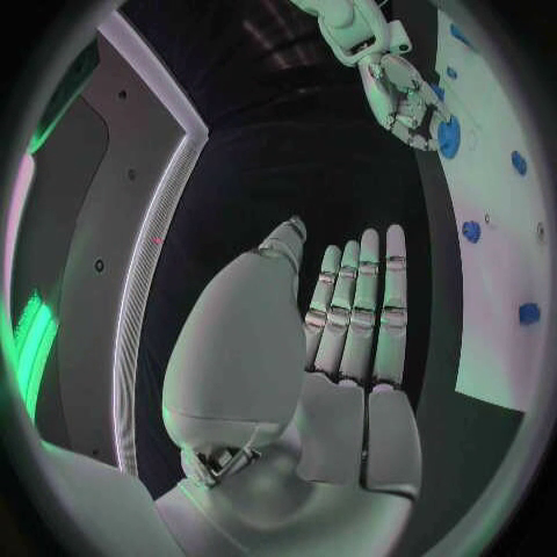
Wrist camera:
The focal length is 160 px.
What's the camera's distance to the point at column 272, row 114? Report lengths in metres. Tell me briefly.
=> Roughly 0.918 m from the viewpoint.
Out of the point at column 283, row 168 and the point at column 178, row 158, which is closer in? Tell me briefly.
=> The point at column 283, row 168 is the nearer one.
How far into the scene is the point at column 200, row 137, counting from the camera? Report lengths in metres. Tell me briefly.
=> Roughly 1.200 m from the viewpoint.
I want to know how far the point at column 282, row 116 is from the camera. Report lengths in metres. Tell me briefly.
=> Depth: 0.867 m.
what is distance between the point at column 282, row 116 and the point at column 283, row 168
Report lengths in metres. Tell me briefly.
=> Approximately 0.465 m.
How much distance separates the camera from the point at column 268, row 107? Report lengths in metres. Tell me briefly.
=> About 0.928 m.
